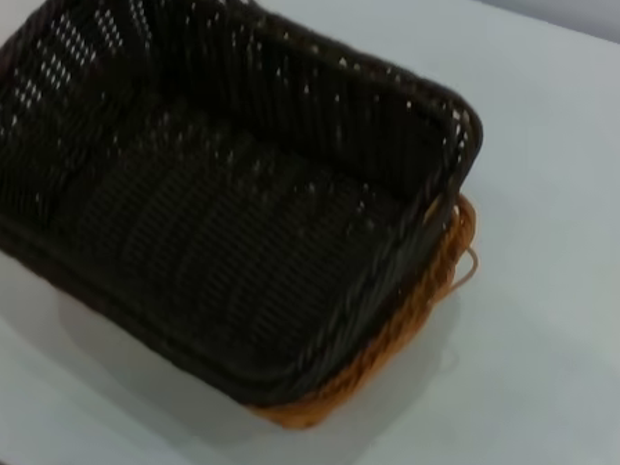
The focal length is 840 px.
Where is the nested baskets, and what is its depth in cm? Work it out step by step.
Pixel: (213, 220)
Endpoints: (0, 47), (438, 300)
Apparent size = sqrt((438 - 0)**2 + (300 - 47)**2) = 506 px
Real size ~ 31.9 cm
Distance from the camera = focal length * real size / apparent size = 840 * 31.9 / 506 = 53.0 cm
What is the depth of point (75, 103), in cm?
59.0
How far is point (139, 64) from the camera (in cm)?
61.3
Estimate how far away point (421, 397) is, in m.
0.55
